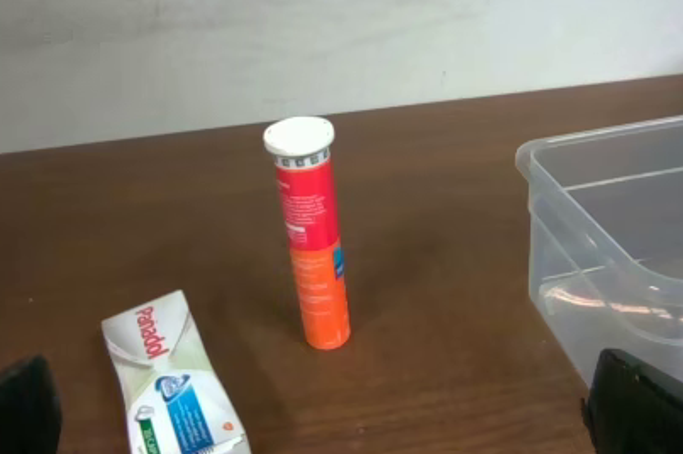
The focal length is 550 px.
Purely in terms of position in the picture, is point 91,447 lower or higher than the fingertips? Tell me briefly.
Point 91,447 is lower in the picture.
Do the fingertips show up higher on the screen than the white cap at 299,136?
No.
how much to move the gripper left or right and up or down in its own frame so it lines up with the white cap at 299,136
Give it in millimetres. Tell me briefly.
It's 14 millimetres left and 23 millimetres down.
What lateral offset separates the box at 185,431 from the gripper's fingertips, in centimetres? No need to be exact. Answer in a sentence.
Lining my fingers up with the box at 185,431 takes a sideways move of 6 centimetres left.
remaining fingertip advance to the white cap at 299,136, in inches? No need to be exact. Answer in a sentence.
The approach depth from the fingertips to the white cap at 299,136 is about 7 inches.
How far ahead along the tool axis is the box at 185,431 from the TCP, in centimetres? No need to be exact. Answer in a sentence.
Looking down the gripper's axis, the fingertips are behind the box at 185,431 by 10 centimetres.
